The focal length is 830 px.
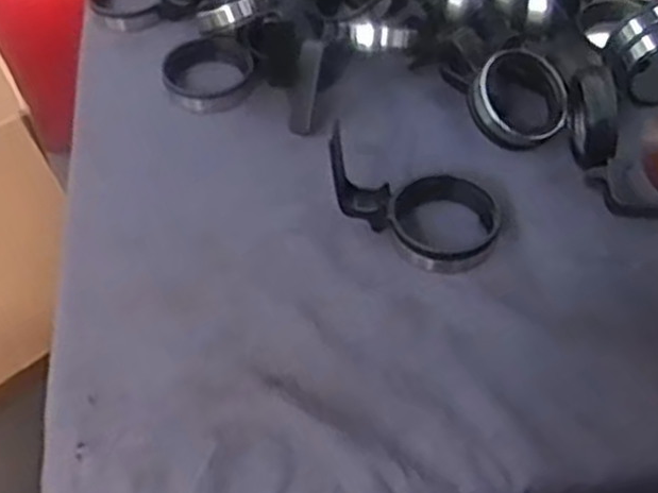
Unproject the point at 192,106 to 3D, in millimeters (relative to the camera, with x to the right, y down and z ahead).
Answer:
(-105, -108, 639)

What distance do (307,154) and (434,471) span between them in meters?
0.255

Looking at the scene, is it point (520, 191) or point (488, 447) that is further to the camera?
point (520, 191)

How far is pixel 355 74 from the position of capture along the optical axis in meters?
0.654

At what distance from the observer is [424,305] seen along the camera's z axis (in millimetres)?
516

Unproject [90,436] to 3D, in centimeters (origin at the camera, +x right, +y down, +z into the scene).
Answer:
(-13.2, 10.6, 46.3)

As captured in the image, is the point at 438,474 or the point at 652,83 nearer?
the point at 438,474

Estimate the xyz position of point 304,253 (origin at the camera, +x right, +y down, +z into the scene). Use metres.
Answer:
(-0.016, 0.005, 0.544)

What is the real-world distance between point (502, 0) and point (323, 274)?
0.278 meters

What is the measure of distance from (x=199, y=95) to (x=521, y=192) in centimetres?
25.7

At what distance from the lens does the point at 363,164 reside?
0.603 m

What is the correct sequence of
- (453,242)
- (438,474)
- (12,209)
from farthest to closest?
(12,209), (453,242), (438,474)

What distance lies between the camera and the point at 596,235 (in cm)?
55.0

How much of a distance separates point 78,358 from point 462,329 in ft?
0.763

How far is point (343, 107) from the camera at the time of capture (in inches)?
25.01

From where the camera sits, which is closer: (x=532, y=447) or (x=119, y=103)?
(x=532, y=447)

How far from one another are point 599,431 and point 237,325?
218mm

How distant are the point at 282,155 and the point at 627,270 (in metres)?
0.251

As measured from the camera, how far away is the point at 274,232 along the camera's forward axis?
21.93 inches

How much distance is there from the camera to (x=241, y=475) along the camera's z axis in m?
0.445

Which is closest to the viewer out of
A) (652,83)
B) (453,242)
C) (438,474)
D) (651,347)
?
(438,474)

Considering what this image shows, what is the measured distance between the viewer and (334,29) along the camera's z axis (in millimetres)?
635

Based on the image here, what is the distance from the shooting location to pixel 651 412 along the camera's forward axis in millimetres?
463
